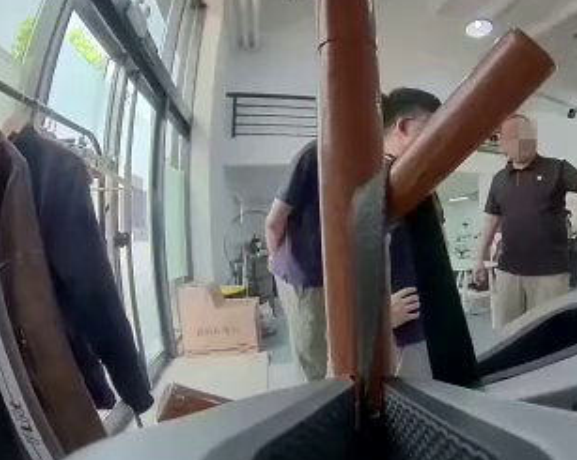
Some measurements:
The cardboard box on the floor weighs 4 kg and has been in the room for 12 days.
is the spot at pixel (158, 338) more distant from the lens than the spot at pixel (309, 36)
no
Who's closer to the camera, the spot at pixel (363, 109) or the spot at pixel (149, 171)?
the spot at pixel (363, 109)
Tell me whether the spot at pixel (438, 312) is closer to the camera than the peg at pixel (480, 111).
no
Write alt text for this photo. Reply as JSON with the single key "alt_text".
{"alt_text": "A wooden pole with an angled branch close to the camera, with clothes hanging on the left and people standing in a bright room behind."}
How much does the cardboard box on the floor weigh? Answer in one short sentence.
The cardboard box weighs 4 kg.
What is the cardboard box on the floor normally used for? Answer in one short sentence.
It is normally used for storing or shipping things.
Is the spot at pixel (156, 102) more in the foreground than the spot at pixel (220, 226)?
yes
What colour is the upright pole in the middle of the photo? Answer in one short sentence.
The upright pole is reddish brown.
